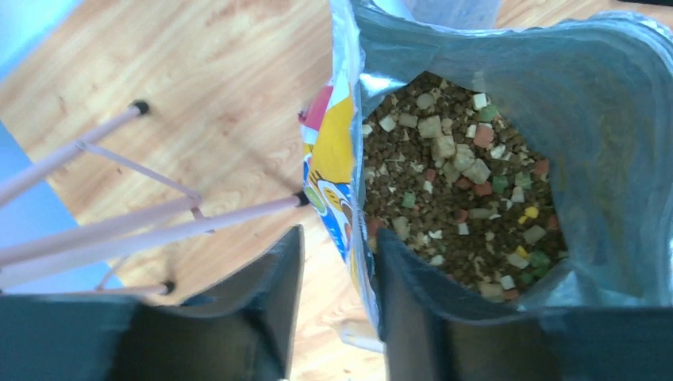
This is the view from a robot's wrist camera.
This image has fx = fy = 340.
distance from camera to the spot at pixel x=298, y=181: 18 inches
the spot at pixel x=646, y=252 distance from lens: 7 inches
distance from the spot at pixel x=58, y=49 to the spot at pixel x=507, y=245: 24 inches
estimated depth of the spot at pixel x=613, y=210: 8 inches
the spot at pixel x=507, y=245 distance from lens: 12 inches
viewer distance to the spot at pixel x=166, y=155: 18 inches
